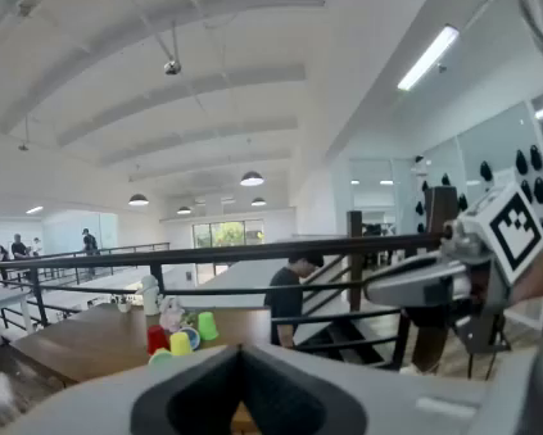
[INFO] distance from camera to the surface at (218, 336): 0.545 m
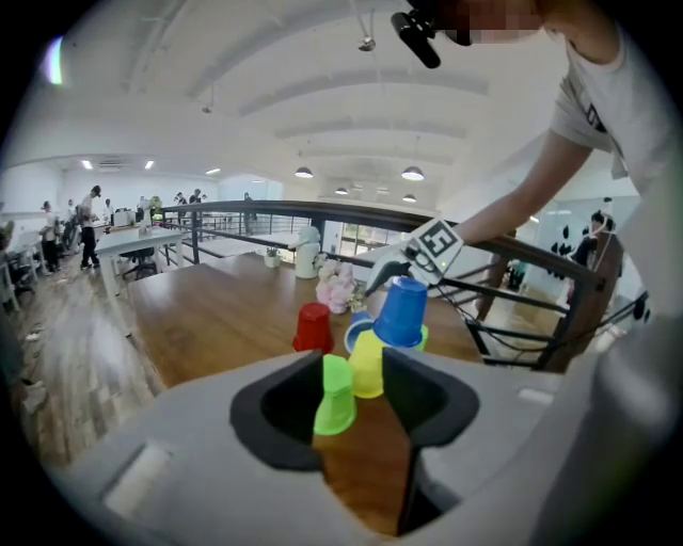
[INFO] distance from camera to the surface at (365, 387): 0.188 m
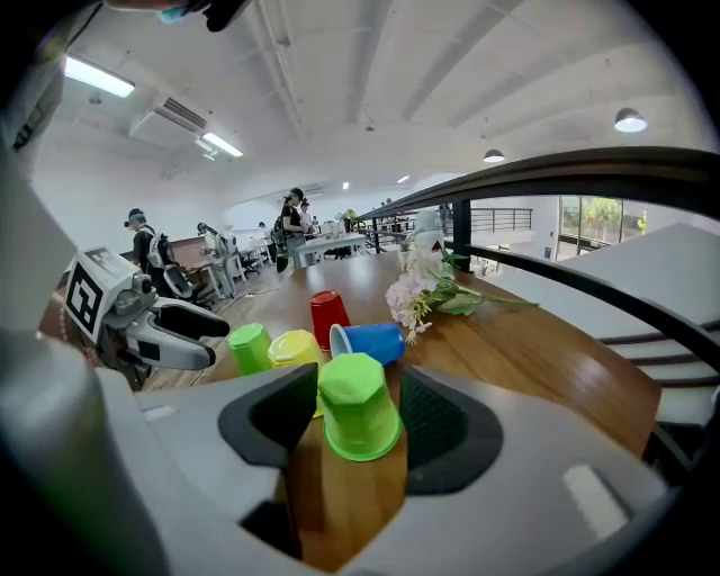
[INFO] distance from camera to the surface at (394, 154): 3.527 m
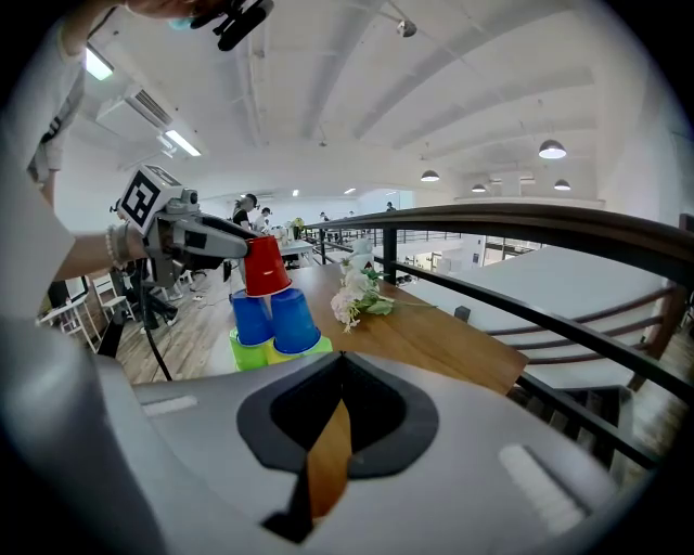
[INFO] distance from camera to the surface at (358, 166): 4.055 m
